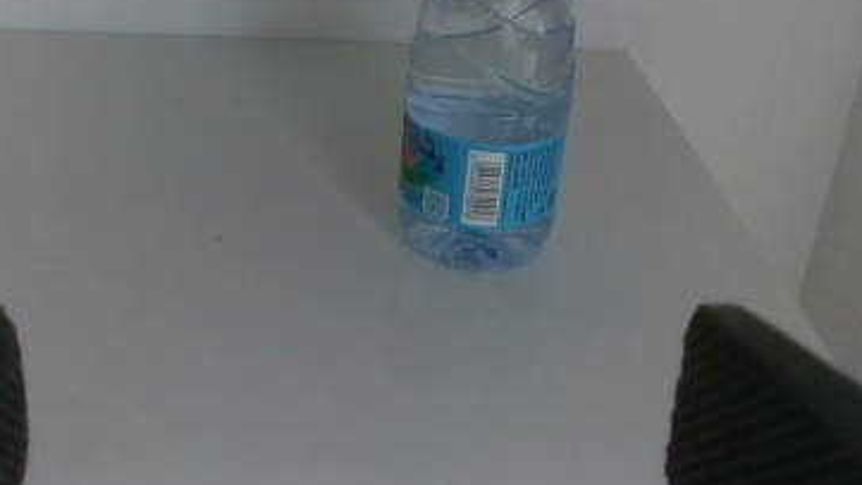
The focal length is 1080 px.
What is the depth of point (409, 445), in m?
0.358
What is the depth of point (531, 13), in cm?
39.9
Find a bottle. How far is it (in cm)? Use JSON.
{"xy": [493, 48], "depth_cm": 40.4}
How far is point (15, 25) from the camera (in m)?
0.656
